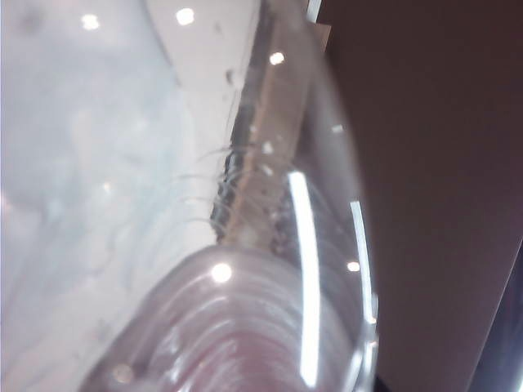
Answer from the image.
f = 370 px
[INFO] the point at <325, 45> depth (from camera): 49.7cm
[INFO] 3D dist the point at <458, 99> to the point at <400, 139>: 7.5cm
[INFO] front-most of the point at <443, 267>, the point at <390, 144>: The point at <443, 267>
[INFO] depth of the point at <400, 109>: 46.6cm
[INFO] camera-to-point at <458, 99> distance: 41.4cm
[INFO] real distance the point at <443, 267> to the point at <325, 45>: 31.3cm
